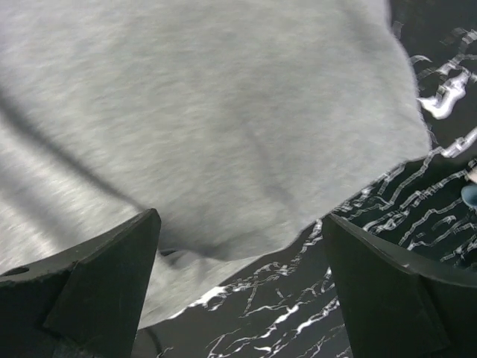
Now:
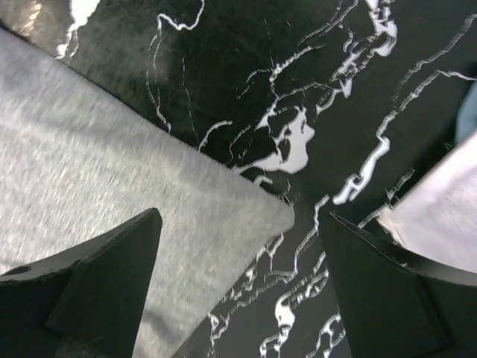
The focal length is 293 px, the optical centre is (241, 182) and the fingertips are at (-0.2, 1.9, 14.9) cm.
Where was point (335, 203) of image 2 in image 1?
[443, 156]
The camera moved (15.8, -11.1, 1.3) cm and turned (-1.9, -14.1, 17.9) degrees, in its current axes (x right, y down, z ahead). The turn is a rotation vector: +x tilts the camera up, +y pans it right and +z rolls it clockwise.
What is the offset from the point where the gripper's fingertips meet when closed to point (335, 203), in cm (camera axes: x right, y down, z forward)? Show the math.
Match in image 1: (443, 156)
Lens distortion: small
Without the rotation = (443, 156) rotated by (1.9, 14.1, -17.9) degrees = (549, 50)
Shift in x = 549 - 335 = 214 px
Pixels from centre = 549 - 241 = 308 px
Depth = (focal length · move right - pixels from centre · move ahead) / shift = (293 · 15.8 - 308 · 1.3) / 214 = (4629.4 - 400.4) / 214 = 4229 / 214 = 19.8 cm
Right of the camera = (x - centre x) · depth / focal length = (335 - 241) · 19.8 / 293 = 6.4 cm
Down from the camera = (y - centre y) · depth / focal length = (203 - 182) · 19.8 / 293 = 1.4 cm
From the fingertips = (right, down, depth) - fingertips = (6.4, 1.4, 19.8) - (-0.2, 1.9, 14.9) = (6.6, -0.5, 4.9) cm
Between the fingers? no
